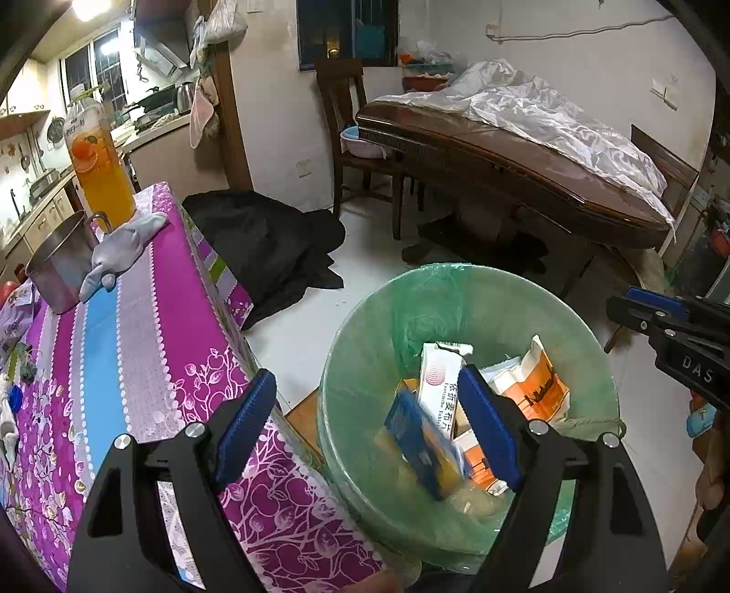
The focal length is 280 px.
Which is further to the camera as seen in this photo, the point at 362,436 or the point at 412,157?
the point at 412,157

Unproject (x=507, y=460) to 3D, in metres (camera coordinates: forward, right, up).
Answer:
(0.064, 0.040, -0.046)

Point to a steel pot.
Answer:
(59, 269)

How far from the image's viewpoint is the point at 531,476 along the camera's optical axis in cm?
5.1

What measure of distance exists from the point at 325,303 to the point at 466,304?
0.979 m

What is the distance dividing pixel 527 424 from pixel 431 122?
0.726 m

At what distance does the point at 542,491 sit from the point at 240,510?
166mm

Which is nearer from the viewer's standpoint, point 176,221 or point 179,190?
point 176,221

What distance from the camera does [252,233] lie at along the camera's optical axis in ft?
3.771

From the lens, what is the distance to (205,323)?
0.709 feet

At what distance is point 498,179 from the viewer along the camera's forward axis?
0.466 m

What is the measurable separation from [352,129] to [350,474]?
145.4cm

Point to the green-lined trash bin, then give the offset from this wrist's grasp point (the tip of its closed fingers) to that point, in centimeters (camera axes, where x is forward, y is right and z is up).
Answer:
(365, 347), offset (11.2, -0.2, -0.5)

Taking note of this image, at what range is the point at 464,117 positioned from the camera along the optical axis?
662 millimetres

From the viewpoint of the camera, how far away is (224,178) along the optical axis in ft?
4.459

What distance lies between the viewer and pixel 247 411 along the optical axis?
84mm

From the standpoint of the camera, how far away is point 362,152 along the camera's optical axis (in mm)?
1198

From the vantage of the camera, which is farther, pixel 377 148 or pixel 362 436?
pixel 377 148

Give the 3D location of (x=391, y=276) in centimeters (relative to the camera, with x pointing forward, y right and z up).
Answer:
(130.4, 11.2, 11.9)
